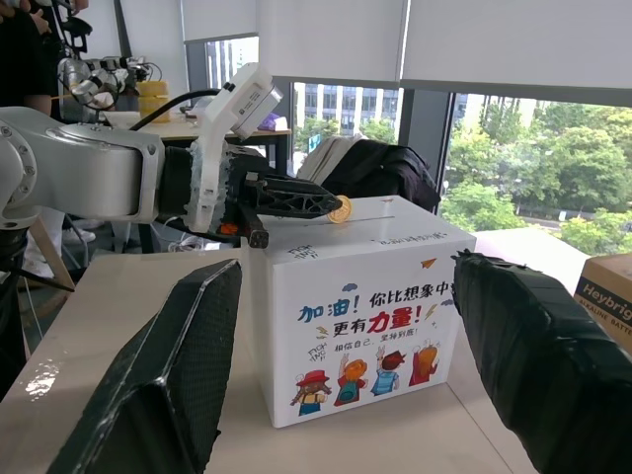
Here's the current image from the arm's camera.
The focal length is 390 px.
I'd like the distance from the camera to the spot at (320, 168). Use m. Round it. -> 1.16
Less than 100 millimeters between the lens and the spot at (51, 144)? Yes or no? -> no
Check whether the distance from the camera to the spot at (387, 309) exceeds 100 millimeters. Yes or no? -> yes
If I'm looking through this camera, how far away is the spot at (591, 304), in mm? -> 392
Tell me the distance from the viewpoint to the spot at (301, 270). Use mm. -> 243
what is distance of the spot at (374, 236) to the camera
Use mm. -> 277
